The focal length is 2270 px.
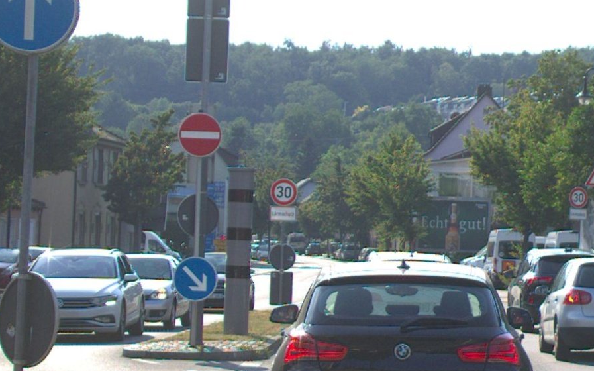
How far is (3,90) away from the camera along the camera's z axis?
7338cm

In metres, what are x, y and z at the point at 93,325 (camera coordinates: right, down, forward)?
(-3.18, 2.19, 35.78)

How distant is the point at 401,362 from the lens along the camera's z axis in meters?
14.1

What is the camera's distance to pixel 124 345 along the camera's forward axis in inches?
1285

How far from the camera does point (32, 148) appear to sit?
74.5 m

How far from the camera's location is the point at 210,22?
106 ft

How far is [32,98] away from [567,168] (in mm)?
17335

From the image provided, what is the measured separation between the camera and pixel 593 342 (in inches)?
1231

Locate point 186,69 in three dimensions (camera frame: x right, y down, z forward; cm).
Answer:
(-152, -159, 3143)

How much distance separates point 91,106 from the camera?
75393 millimetres

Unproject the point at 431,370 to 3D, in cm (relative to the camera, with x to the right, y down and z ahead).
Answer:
(84, 115, 1419)

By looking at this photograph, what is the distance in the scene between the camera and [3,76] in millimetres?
72970

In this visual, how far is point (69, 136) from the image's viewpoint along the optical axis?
74616 mm
